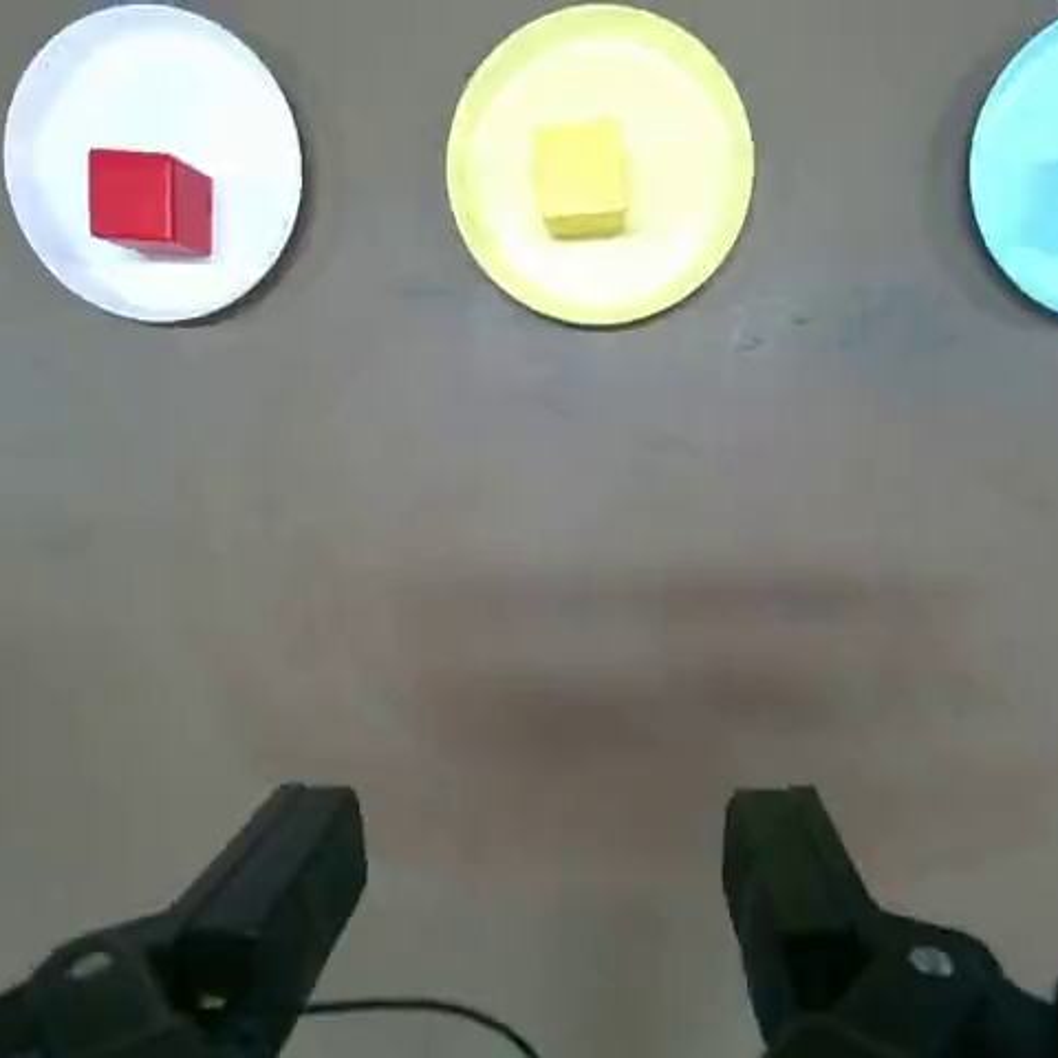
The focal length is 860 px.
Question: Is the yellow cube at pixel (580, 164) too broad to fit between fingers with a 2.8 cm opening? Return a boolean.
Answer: true

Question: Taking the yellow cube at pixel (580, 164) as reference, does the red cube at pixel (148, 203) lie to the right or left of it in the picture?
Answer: left

